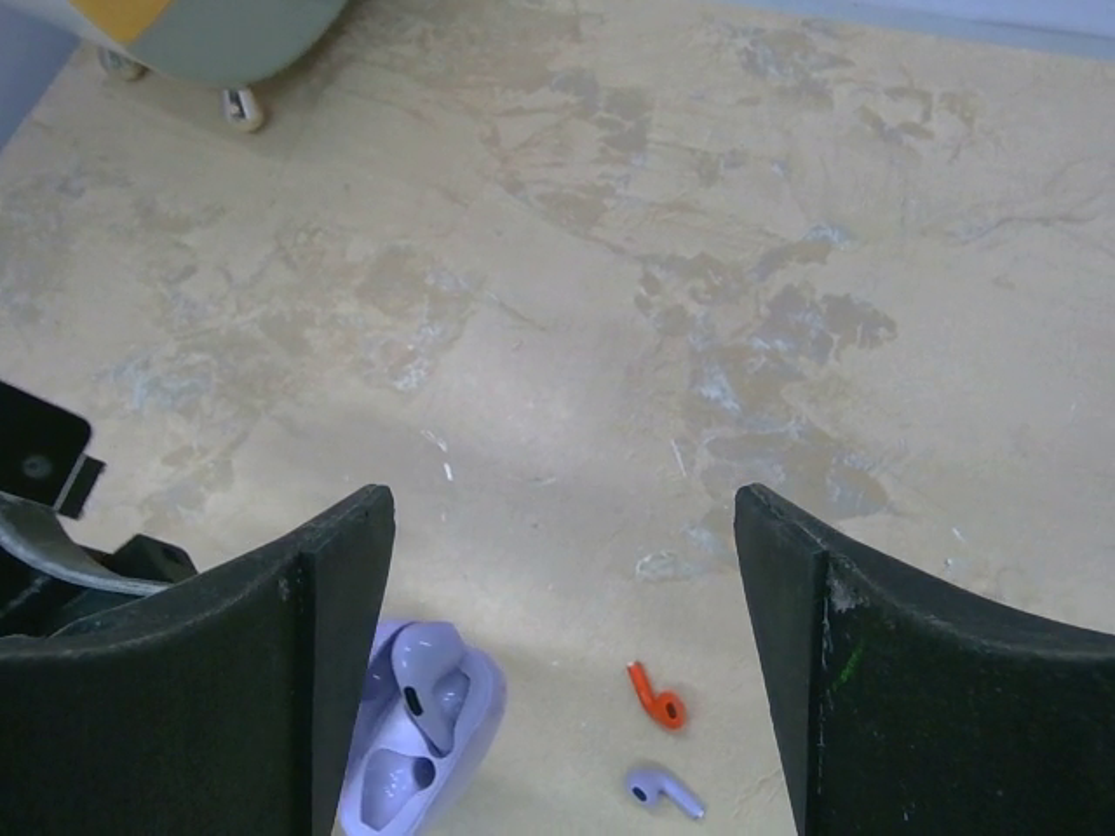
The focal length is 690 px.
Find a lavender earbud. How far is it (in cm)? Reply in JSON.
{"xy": [648, 784], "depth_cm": 27.7}
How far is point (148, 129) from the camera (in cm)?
46.5
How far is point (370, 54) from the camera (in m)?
0.449
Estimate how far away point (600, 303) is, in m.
0.359
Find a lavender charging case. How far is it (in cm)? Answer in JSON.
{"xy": [401, 784], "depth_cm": 15.5}
